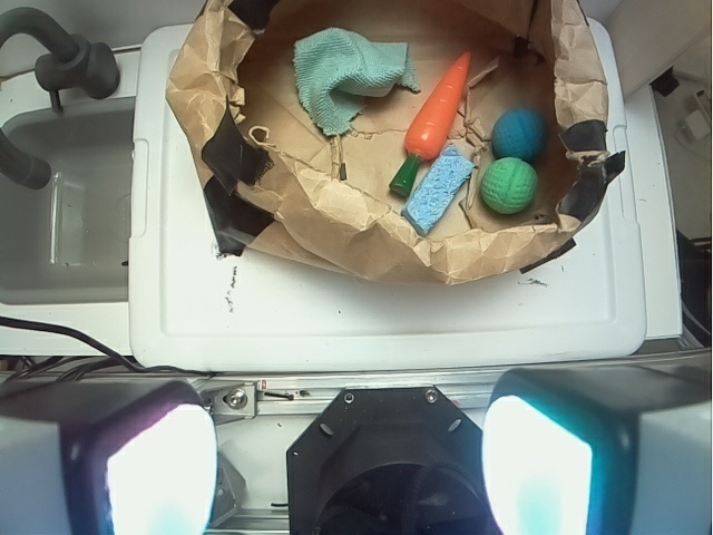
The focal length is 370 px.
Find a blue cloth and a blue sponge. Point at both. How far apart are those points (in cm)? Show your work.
Blue cloth: at (348, 73), depth ≈ 26.0 cm
Blue sponge: at (438, 187), depth ≈ 27.8 cm
Difference in the image plane ≈ 10.5 cm
Depth difference = 27.8 − 26.0 = 1.8 cm
Straight-line distance = √(difference in the image plane² + depth difference²) = √(10.5² + 1.8²) = 10.7 cm
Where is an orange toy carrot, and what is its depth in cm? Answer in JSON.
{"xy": [438, 107], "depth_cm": 28.1}
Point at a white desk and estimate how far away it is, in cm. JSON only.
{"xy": [390, 308], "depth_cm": 28.7}
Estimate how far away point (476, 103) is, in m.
0.30
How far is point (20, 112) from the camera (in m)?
0.34
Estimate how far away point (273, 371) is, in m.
0.29
